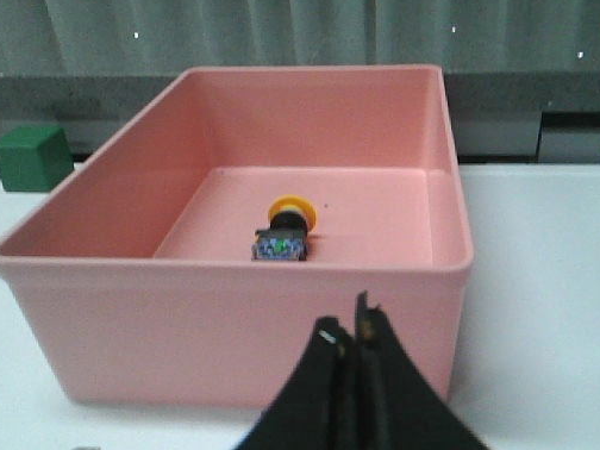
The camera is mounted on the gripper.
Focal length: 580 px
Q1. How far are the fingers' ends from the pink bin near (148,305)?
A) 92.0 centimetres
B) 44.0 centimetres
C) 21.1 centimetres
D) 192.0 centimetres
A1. C

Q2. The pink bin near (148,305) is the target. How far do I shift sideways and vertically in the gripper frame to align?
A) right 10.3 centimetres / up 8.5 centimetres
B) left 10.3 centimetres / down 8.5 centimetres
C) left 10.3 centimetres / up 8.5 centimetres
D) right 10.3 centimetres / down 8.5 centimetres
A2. B

